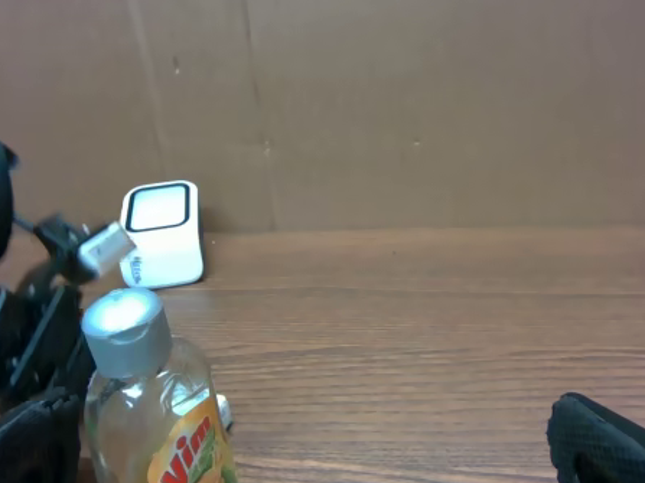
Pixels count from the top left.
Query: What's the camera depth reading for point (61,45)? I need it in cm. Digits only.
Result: 59.8
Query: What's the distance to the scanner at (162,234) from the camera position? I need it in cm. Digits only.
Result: 51.9
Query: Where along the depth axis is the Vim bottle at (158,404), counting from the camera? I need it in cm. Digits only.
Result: 19.0
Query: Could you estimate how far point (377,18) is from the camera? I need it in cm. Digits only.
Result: 52.8
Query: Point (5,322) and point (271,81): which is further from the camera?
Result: point (271,81)
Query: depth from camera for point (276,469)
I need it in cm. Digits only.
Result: 30.3
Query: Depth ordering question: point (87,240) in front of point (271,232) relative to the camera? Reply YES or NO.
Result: YES
